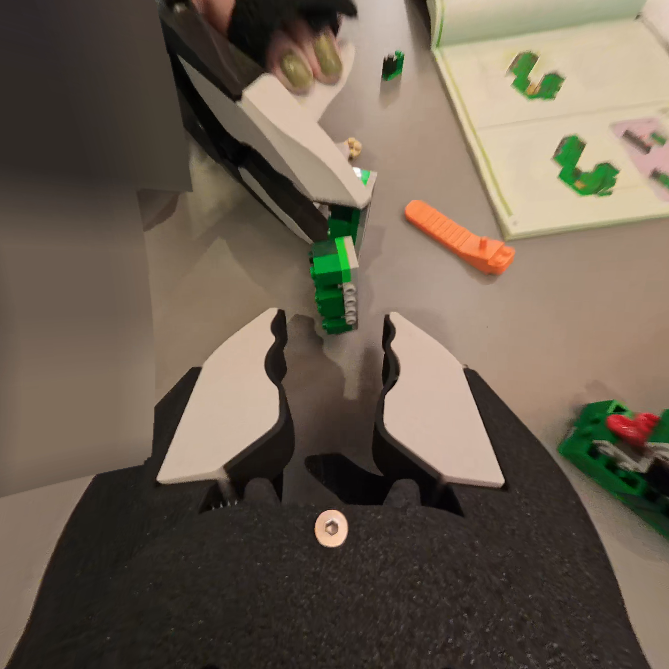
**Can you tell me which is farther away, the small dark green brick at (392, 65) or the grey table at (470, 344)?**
the small dark green brick

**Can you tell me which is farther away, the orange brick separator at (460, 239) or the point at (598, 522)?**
the orange brick separator at (460, 239)

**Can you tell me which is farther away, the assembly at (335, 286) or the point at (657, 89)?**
the point at (657, 89)

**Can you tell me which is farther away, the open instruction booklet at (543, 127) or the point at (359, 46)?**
the point at (359, 46)

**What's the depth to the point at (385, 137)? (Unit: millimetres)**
213 mm

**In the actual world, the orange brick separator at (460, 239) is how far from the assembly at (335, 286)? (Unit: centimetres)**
10.5 cm

